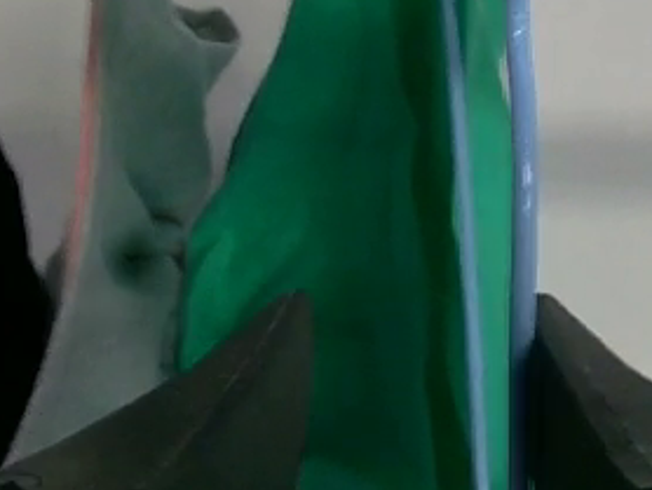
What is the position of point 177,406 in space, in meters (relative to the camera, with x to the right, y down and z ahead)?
(-0.015, 0.017, 0.098)

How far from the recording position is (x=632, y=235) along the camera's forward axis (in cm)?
52.2

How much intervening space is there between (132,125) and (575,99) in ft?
1.064

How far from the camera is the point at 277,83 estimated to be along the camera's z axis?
1.182 ft

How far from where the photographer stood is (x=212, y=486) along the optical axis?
0.266 feet

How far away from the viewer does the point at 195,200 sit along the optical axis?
1.461 feet

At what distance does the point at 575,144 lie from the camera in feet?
1.760

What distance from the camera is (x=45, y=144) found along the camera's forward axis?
0.563 m

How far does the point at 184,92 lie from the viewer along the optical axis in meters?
0.360

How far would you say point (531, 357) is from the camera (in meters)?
0.126

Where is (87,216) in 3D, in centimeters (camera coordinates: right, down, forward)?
(-6.3, -0.8, 25.5)

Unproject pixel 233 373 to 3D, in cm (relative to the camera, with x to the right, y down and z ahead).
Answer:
(-1.0, 1.4, 10.7)

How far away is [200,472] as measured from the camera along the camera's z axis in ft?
0.263
